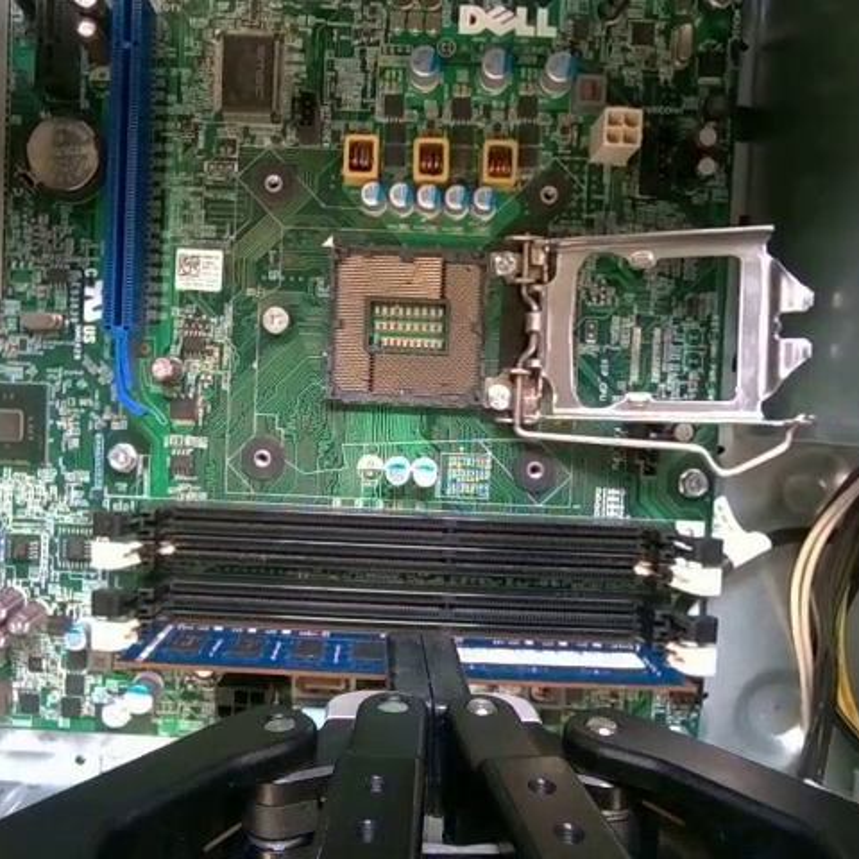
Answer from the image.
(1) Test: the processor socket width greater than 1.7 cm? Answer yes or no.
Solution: Yes
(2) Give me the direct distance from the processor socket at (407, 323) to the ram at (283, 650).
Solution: 9.2 cm
